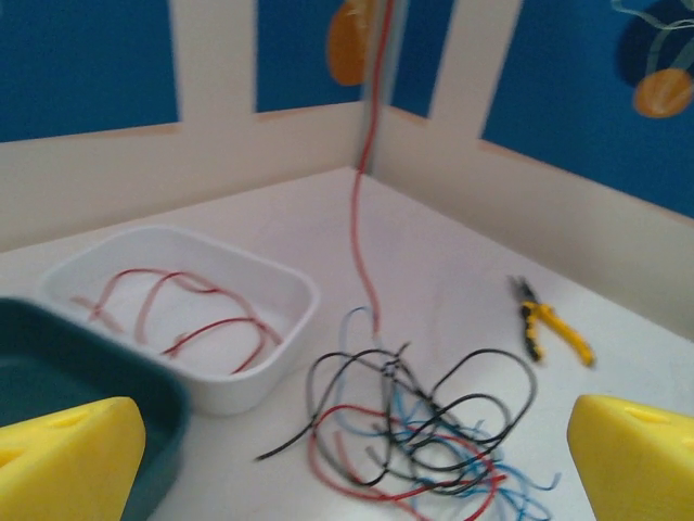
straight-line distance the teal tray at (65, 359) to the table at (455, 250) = 20.2 inches
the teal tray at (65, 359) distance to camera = 14.5 inches
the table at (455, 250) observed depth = 25.9 inches
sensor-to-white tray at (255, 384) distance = 13.7 inches
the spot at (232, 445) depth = 13.7 inches
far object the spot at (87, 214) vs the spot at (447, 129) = The spot at (447, 129)
